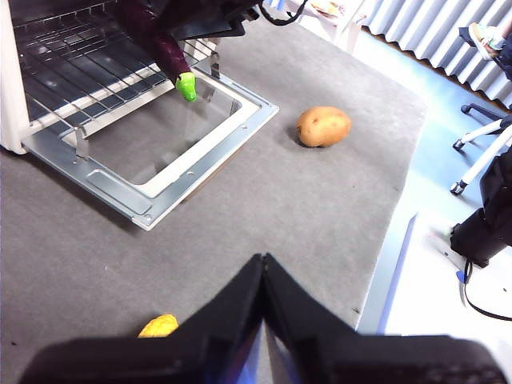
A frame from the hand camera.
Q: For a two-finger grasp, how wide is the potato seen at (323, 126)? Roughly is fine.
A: 0.09 m
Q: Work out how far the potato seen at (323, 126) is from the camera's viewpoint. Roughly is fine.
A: The camera is 0.55 m from the potato seen at (323, 126).
